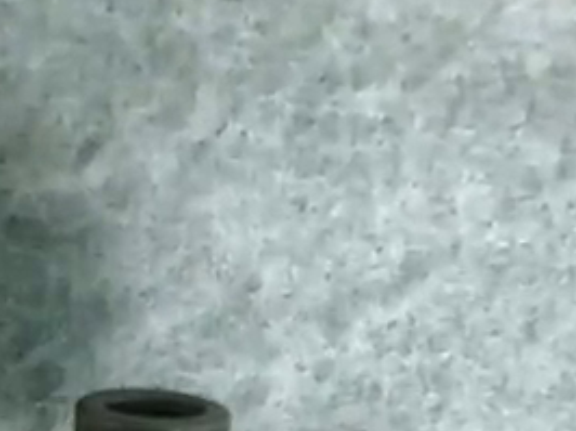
Q1. I want to know how far the spot at pixel (341,120) is from the camera. Answer in a sentence.
A1. The z-distance from the camera to the spot at pixel (341,120) is 169 mm.

Q2. Find the depth of the spot at pixel (96,323). Answer in a sentence.
A2. The estimated depth of the spot at pixel (96,323) from the camera is 160 mm.

Q3. Could you estimate how far the spot at pixel (139,120) is from the camera? Answer in a sentence.
A3. The spot at pixel (139,120) appears at a camera distance of 164 mm.

Q4. In this photo, does the spot at pixel (386,260) lie less than 80 mm from the point the shot was taken from?
A4. nope

Q5. depth of the spot at pixel (367,157)
Answer in a sentence.
A5. The spot at pixel (367,157) lies at roughly 169 mm from the camera.

Q6. I'm wondering how far the spot at pixel (139,120) is from the spot at pixel (386,260). Answer in a sentence.
A6. Taking depth into account, the spot at pixel (386,260) and the spot at pixel (139,120) are 48 mm apart.

